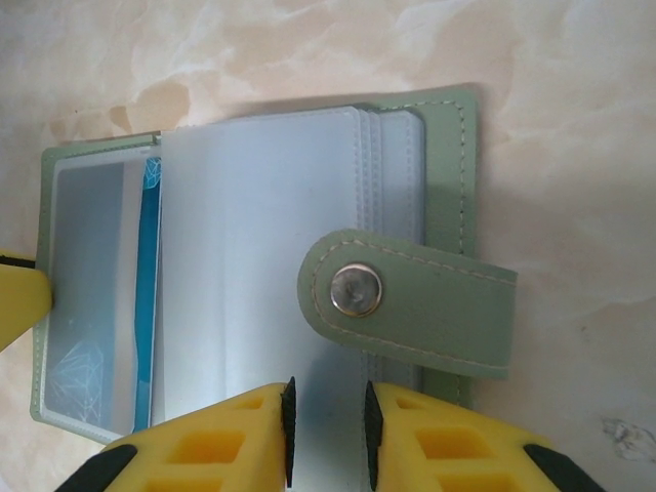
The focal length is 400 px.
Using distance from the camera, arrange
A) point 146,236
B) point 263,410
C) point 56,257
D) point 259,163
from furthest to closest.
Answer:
point 56,257 > point 146,236 > point 259,163 > point 263,410

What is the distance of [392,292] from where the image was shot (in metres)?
0.07

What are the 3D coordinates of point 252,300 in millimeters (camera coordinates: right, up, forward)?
(-19, -13, 101)

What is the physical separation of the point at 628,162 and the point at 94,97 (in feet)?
0.56

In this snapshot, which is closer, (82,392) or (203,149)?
(203,149)

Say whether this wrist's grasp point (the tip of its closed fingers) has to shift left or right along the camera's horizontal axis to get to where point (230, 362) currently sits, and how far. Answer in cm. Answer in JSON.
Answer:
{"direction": "left", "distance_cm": 2.6}

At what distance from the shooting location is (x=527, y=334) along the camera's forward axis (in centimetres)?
8.7

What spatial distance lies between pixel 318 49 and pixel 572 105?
6.6 centimetres

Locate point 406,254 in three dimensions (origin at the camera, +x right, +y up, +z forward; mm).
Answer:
(14, -1, 75)

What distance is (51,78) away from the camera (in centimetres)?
16.6

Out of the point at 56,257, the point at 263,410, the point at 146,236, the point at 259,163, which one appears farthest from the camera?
the point at 56,257

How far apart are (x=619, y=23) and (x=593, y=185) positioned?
0.03 meters

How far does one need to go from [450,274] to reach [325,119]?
0.147 ft

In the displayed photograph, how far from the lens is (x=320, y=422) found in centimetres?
9.4

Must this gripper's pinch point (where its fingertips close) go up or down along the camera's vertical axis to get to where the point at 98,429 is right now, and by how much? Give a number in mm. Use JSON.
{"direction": "down", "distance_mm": 25}

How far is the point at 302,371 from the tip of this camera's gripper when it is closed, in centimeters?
1.0

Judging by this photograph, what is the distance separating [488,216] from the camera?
0.299 feet

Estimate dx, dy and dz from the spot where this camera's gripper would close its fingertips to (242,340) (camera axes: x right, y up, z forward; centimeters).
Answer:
(-2.2, 1.2, 0.9)

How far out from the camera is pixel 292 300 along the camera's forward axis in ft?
0.32

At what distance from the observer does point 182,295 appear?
113 millimetres

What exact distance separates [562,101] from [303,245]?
64 mm

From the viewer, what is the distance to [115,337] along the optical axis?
0.426 feet

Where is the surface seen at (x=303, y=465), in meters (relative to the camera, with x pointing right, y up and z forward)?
(-0.006, -0.052, 0.096)

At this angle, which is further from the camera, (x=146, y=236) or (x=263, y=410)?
(x=146, y=236)

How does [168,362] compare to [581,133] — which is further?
[168,362]

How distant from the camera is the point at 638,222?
0.259 ft

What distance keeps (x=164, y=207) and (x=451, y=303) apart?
83mm
